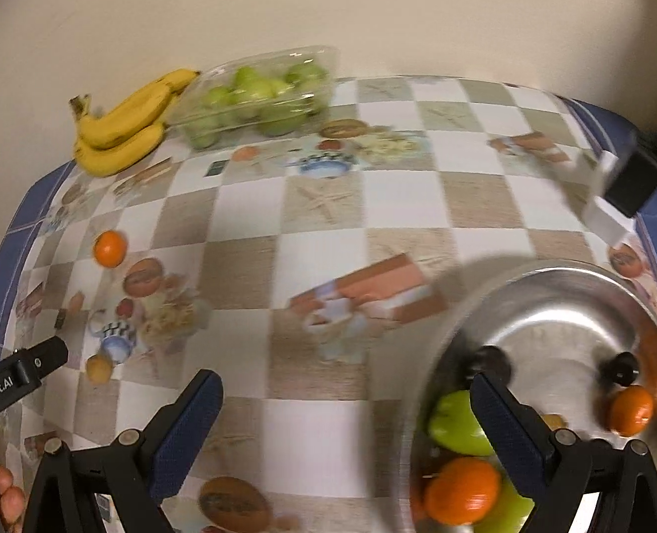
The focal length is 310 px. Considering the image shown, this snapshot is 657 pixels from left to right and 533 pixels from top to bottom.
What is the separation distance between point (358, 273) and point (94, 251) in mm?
248

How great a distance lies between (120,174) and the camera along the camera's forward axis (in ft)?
1.119

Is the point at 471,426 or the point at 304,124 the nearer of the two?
the point at 471,426

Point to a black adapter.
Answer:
(630, 181)

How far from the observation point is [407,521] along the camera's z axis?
10.6 cm

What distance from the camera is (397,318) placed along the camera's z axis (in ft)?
0.630

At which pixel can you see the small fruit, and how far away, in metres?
(99, 369), 0.185 metres

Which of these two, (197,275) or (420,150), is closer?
(197,275)

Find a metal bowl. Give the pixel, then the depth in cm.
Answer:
(570,283), 15.9 cm

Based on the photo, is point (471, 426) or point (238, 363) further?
point (238, 363)

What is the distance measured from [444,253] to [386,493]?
6.56 inches

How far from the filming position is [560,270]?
15.6 cm

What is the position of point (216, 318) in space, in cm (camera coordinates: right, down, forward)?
(-8.2, 3.7, 21.1)

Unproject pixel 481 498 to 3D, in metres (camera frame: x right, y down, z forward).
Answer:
(0.075, 0.114, 0.104)

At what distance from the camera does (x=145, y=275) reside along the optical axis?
9.52 inches

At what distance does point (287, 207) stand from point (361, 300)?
0.103m

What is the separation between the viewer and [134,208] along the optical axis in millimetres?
289

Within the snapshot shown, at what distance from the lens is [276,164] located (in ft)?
0.913

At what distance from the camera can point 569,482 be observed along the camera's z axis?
0.039 m
